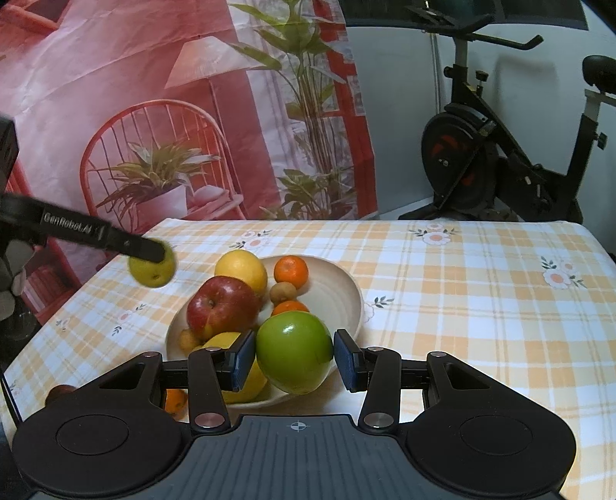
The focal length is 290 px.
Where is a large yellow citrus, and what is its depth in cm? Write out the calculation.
Pixel: (240, 264)
Endpoints: (220, 257), (267, 280)
Size in the image = √((267 - 220)² + (280 - 257)²) = 52 px
Actual size ≈ 5.8 cm
Distance = focal length · actual size / size in the image = 290 · 5.8 / 52 = 32.3 cm
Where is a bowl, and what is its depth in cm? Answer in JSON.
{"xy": [332, 295], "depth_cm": 29.3}
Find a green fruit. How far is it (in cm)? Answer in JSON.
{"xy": [153, 275], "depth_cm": 22.7}
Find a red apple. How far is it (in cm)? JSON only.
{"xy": [225, 304], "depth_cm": 23.8}
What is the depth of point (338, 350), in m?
0.122
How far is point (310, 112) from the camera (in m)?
0.785
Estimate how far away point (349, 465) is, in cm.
4.4
